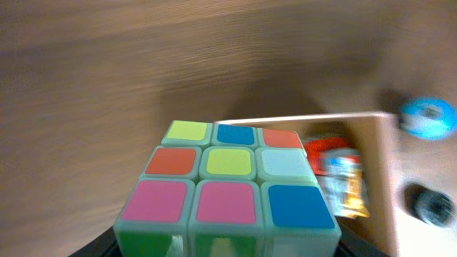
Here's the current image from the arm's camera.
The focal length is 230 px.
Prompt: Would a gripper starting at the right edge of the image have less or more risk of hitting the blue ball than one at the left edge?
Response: more

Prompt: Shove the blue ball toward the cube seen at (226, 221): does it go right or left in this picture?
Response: left

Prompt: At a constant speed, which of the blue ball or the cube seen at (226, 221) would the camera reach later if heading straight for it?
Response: the blue ball

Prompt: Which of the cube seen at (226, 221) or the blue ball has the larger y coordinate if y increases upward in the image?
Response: the blue ball

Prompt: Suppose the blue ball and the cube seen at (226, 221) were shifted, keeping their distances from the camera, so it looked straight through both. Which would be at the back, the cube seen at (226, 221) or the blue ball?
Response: the blue ball

